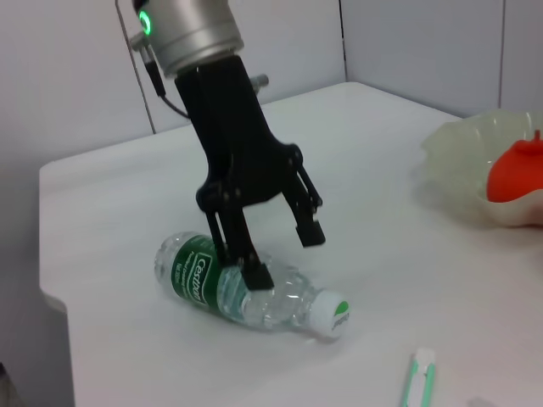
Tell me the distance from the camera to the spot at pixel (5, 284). 915 mm.
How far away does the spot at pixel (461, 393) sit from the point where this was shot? 341 mm.
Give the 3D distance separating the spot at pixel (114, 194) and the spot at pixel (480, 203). 479 mm.
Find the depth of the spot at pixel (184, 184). 711 mm.
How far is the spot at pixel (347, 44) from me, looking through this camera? 1009 mm.
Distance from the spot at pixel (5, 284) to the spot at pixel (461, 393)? 831 mm.
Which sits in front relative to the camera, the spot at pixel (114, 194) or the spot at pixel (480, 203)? The spot at pixel (480, 203).
